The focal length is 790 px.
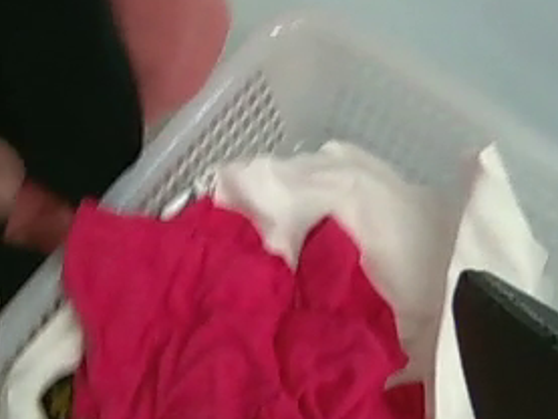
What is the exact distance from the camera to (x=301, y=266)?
0.475 m

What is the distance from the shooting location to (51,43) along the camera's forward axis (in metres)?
0.333

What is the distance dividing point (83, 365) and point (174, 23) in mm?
192

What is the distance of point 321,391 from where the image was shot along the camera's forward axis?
44.0 cm

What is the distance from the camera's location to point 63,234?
448 mm

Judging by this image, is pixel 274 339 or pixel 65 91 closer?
pixel 65 91

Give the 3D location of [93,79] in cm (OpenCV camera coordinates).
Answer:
(-8.6, -6.0, 35.8)

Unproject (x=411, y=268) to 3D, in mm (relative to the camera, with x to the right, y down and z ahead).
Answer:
(80, 36, 487)

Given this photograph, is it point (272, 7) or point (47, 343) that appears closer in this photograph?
point (47, 343)

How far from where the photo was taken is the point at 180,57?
1.408 ft

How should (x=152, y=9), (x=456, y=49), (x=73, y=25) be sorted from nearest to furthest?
(x=73, y=25)
(x=152, y=9)
(x=456, y=49)

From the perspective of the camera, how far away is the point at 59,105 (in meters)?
0.367

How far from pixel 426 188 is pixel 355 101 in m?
0.071

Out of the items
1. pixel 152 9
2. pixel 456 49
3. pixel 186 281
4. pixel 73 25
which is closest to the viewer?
pixel 73 25

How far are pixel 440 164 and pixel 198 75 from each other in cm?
15.7

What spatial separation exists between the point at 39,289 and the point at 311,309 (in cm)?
15.7

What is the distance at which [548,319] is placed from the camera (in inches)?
4.74

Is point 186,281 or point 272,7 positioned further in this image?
point 272,7

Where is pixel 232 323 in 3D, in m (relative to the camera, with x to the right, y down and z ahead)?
(-0.027, 0.064, 0.447)

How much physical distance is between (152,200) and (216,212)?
0.044 meters

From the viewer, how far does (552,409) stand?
0.353 feet

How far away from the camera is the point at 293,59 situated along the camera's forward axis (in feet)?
1.578

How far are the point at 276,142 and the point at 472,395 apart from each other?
0.394 m
